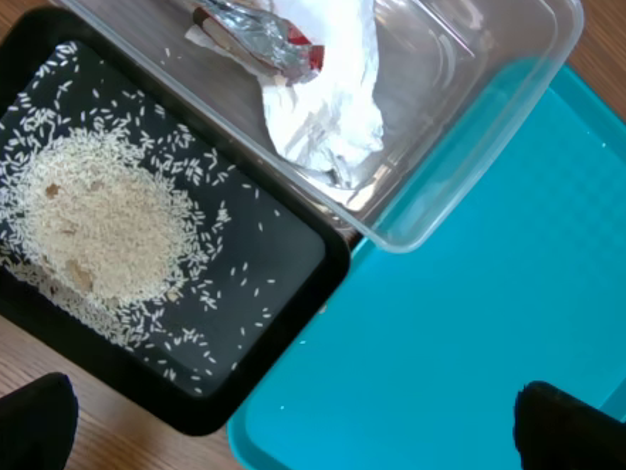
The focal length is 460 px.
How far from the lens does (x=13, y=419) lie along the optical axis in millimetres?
73

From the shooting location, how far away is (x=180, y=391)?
36.7 cm

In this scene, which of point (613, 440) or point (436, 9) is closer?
point (613, 440)

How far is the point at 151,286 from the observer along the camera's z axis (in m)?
0.349

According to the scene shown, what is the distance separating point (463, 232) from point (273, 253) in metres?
0.159

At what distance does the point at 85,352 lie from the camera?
1.135ft

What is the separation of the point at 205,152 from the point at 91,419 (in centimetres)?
23.1

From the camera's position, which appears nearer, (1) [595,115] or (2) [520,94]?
(2) [520,94]

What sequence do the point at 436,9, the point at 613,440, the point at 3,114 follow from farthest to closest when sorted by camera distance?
the point at 436,9
the point at 3,114
the point at 613,440

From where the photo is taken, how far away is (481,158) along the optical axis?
0.272m

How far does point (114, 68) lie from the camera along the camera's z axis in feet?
1.067

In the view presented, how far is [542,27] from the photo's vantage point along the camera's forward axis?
0.946ft

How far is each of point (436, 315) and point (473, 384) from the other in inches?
2.92

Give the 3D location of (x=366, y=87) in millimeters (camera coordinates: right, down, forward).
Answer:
(38, -103, 325)

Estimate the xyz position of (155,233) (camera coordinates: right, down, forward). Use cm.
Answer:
(-11.9, -0.1, 34.4)

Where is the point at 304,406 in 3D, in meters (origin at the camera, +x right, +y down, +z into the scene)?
(-0.007, 0.144, 0.385)

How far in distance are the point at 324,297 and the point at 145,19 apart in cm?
24.3

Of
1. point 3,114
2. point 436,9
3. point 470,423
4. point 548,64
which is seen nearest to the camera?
point 548,64

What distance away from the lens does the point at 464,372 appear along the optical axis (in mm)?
405

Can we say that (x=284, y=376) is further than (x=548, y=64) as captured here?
Yes

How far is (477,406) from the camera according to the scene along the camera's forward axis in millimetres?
412

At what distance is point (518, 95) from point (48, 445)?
0.288 metres

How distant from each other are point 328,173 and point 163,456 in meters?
0.267
